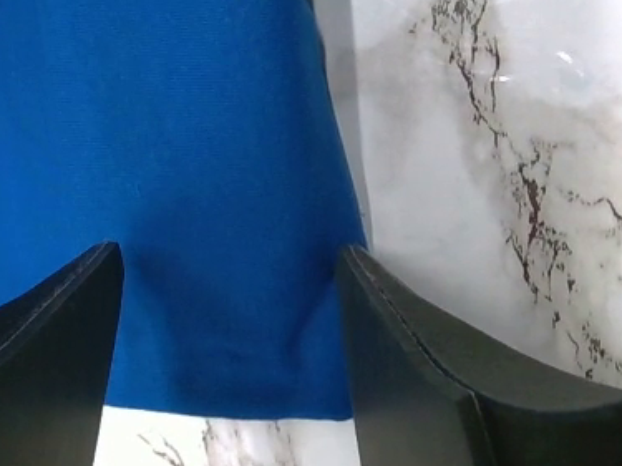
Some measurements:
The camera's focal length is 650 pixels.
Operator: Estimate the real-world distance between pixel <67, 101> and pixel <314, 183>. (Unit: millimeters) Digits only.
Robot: 65
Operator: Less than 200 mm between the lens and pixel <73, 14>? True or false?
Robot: True
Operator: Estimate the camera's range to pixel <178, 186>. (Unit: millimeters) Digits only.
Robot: 149
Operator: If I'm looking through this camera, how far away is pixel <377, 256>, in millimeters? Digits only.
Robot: 157
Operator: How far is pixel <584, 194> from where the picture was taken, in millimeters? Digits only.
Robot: 135
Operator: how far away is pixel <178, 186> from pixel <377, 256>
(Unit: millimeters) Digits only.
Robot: 50
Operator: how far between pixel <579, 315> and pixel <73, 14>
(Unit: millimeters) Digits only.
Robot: 131
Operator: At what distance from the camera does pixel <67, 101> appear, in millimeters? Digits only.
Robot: 153
